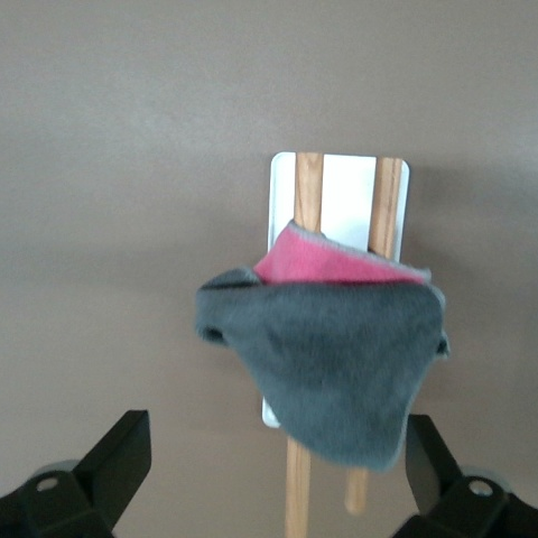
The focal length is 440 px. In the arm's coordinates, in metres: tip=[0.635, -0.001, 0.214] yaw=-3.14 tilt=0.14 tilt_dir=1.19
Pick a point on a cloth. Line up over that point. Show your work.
Cloth: at (340, 350)
Spot straight below the gripper: (294, 364)
Error right in the image ≈ 0.024 m
Error up in the image ≈ 0.008 m
Image right, in the arm's axes = (cos(yaw), sin(yaw)) = (cos(-3.14), sin(-3.14)) = (-1.000, -0.002)
Image up, in the arm's axes = (-sin(yaw), cos(yaw)) = (0.002, -1.000)
Move = error right · image right + error up · image up = 0.024 · (-1.000, -0.002) + 0.008 · (0.002, -1.000) = (-0.024, -0.008) m
Target = tip + move = (0.635, -0.001) + (-0.024, -0.008) = (0.611, -0.009) m
Length of the move = √((-0.024)² + (-0.008)²) = 0.025 m
Lined up before the move (within 0.02 m)? 0.025 ≥ 0.02, so no
